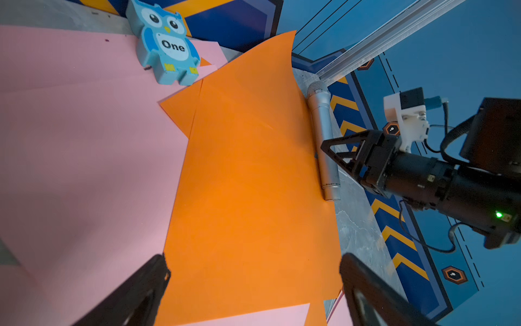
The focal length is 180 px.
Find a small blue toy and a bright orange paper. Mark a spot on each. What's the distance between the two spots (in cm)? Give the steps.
Small blue toy: at (165, 50), depth ≈ 16.5 cm
Bright orange paper: at (252, 247), depth ≈ 18.9 cm
Offset across the image ≈ 19.3 cm
Depth offset = 18.9 - 16.5 = 2.4 cm
Straight-line distance = √(offset across the image² + depth offset²) = √(19.3² + 2.4²) = 19.4 cm
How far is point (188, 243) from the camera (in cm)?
14.7
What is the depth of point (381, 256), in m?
0.444
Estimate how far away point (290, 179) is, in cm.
27.2
